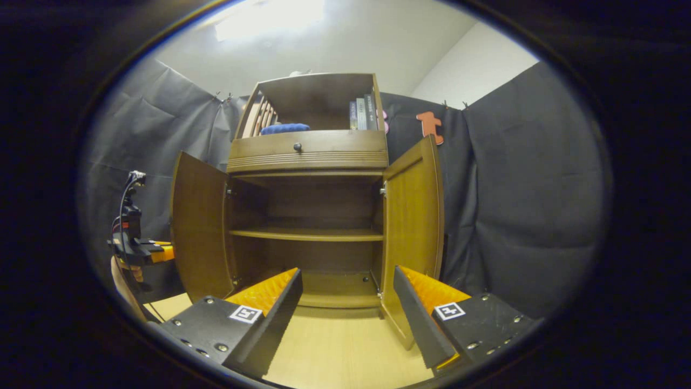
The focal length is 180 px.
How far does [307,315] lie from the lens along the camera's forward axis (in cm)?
49.2

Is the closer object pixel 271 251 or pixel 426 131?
pixel 271 251

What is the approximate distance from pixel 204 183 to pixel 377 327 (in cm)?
75.0

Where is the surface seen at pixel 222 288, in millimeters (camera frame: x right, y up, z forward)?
(-420, -344, 398)

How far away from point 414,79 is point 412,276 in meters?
2.780

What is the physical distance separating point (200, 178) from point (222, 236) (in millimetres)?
232

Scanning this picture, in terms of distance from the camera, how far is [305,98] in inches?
31.65

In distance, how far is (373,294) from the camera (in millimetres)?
585

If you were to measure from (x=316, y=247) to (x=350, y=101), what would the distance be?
0.933 meters

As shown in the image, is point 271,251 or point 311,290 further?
point 271,251

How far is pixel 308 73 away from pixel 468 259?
5.351ft

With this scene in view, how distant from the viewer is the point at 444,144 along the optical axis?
97.8 cm

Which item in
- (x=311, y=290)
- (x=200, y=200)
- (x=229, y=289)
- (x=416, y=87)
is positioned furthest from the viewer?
(x=416, y=87)

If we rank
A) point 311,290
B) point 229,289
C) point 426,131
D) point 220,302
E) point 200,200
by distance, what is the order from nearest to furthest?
point 220,302, point 200,200, point 229,289, point 311,290, point 426,131

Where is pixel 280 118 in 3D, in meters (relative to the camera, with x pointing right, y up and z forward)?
(-0.430, 0.593, 0.957)

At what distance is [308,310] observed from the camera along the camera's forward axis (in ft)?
1.723

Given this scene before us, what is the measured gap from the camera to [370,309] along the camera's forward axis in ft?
1.747

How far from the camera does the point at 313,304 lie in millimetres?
521

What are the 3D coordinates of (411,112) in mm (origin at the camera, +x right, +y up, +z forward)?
(450, 674, 995)

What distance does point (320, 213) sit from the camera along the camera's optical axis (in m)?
0.864

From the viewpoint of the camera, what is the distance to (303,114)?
37.45 inches

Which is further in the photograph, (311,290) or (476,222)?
(476,222)

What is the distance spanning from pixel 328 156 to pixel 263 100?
0.631 metres
